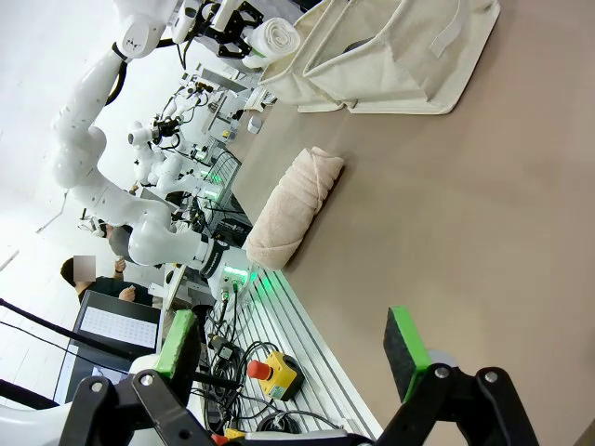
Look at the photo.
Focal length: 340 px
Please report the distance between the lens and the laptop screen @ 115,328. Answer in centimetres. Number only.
112.7
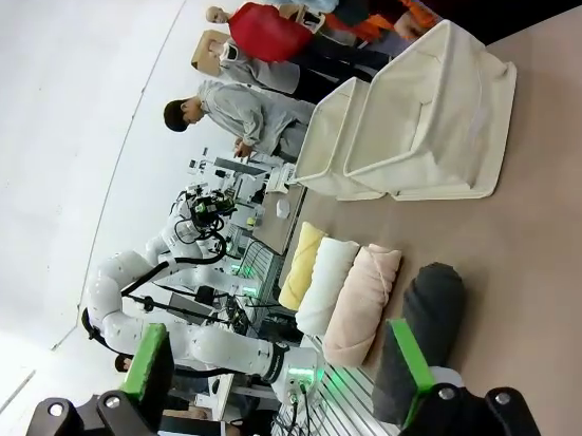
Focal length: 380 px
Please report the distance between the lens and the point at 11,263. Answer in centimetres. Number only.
442.4
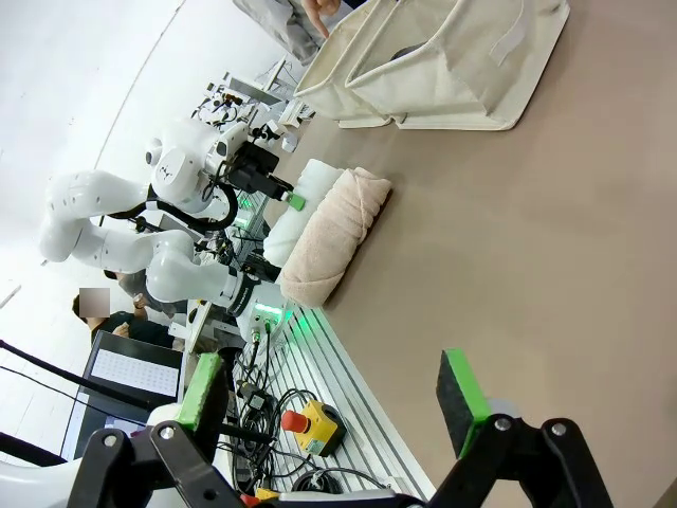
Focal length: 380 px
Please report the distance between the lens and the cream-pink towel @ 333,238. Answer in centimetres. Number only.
53.6
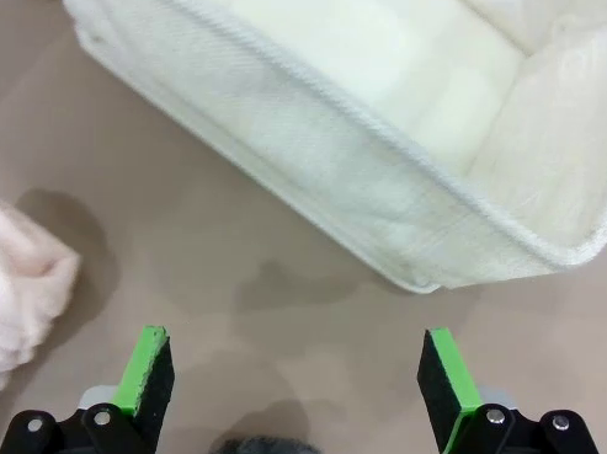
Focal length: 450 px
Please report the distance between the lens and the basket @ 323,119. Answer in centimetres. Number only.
14.8
